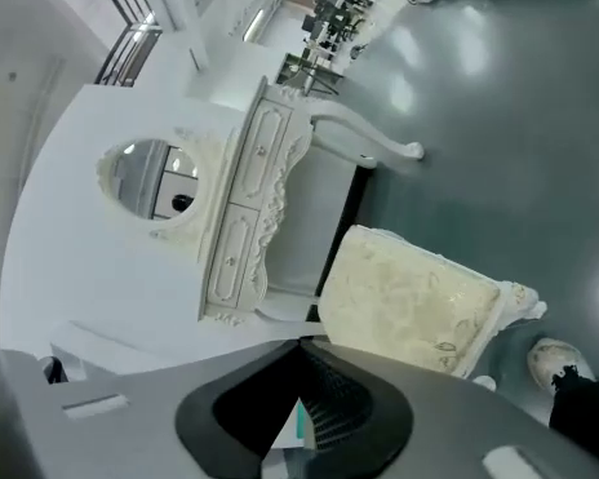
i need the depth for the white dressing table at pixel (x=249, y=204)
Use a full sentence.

In camera coordinates, the white dressing table at pixel (x=249, y=204) has a depth of 0.69 m.

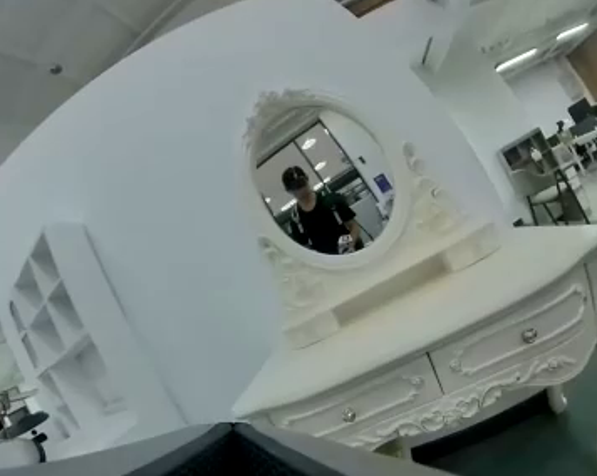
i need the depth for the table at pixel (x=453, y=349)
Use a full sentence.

In camera coordinates, the table at pixel (x=453, y=349) has a depth of 0.46 m.

